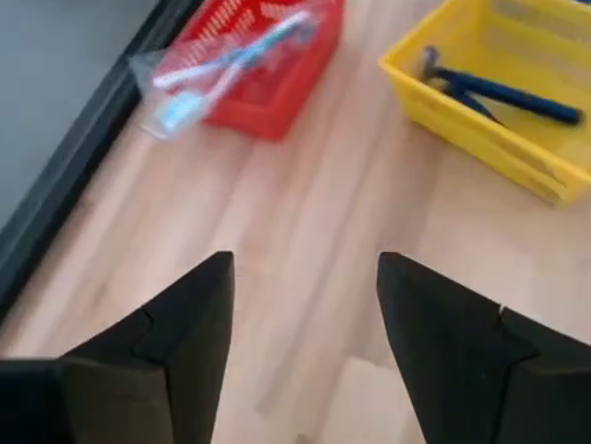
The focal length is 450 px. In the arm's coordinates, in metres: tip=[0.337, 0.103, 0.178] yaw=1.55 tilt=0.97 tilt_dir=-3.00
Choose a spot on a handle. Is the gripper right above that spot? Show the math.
Handle: at (544, 107)
Spot straight below the gripper: (363, 407)
Offset right in the picture ≈ 0.144 m
Offset up in the picture ≈ 0.175 m
Picture right, in the arm's axes = (cos(yaw), sin(yaw)) = (cos(1.55), sin(1.55)) = (0.021, 1.000)
Picture up, in the arm's axes = (-sin(yaw), cos(yaw)) = (-1.000, 0.021)
Move = offset right * picture right + offset up * picture up = 0.144 * (0.021, 1.000) + 0.175 * (-1.000, 0.021) = (-0.172, 0.148) m
Goal = tip + move = (0.337, 0.103) + (-0.172, 0.148) = (0.165, 0.251) m
Length of the move = sqrt((-0.172)^2 + 0.148^2) = 0.227 m
Lined up (within 0.02 m)? 0.227 >= 0.02, so no
